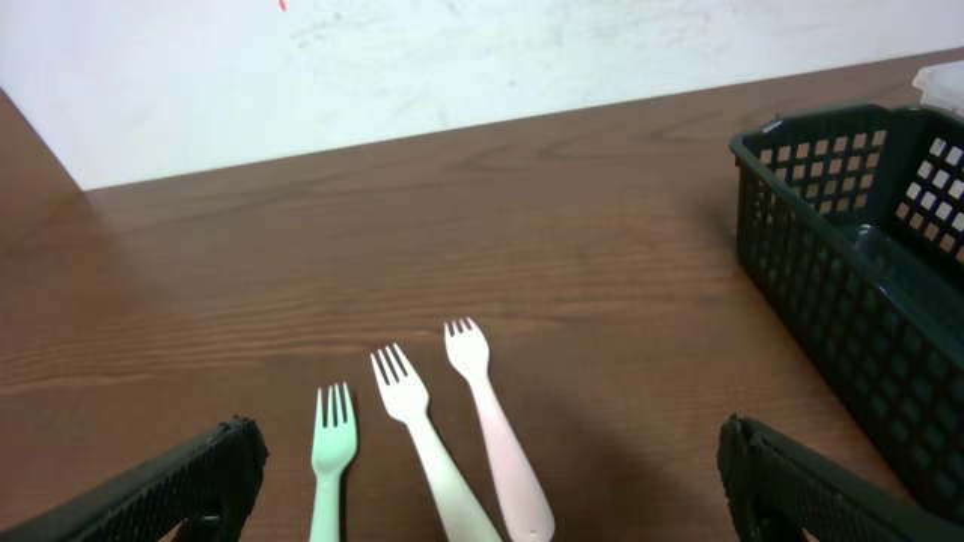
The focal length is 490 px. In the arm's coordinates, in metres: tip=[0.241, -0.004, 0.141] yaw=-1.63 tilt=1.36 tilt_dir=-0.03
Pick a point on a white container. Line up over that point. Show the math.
White container: pixel (939, 80)
Going straight down, the gripper lands: below the picture
Offset right in the picture ≈ 0.307 m
Offset up in the picture ≈ 0.293 m
Picture right, in the arm's axes = (cos(yaw), sin(yaw)) = (cos(-1.63), sin(-1.63)) = (-0.059, -0.998)
Picture up, in the arm's axes = (-sin(yaw), cos(yaw)) = (0.998, -0.059)
Move = offset right × picture right + offset up × picture up = 0.307 × (-0.059, -0.998) + 0.293 × (0.998, -0.059) = (0.274, -0.324) m
Goal = tip + move = (0.241, -0.004) + (0.274, -0.324) = (0.515, -0.328) m
Distance to move = √(0.274² + (-0.324)²) = 0.424 m
Lined up already (within 0.02 m)? 0.424 ≥ 0.02, so no
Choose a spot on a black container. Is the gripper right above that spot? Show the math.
Black container: pixel (851, 178)
Going straight down, the gripper lands: below the picture
Offset right in the picture ≈ 0.233 m
Offset up in the picture ≈ 0.242 m
Picture right, in the arm's axes = (cos(yaw), sin(yaw)) = (cos(-1.63), sin(-1.63)) = (-0.059, -0.998)
Picture up, in the arm's axes = (-sin(yaw), cos(yaw)) = (0.998, -0.059)
Move = offset right × picture right + offset up × picture up = 0.233 × (-0.059, -0.998) + 0.242 × (0.998, -0.059) = (0.228, -0.247) m
Goal = tip + move = (0.241, -0.004) + (0.228, -0.247) = (0.469, -0.251) m
Distance to move = √(0.228² + (-0.247)²) = 0.336 m
Lined up (within 0.02 m)? 0.336 ≥ 0.02, so no
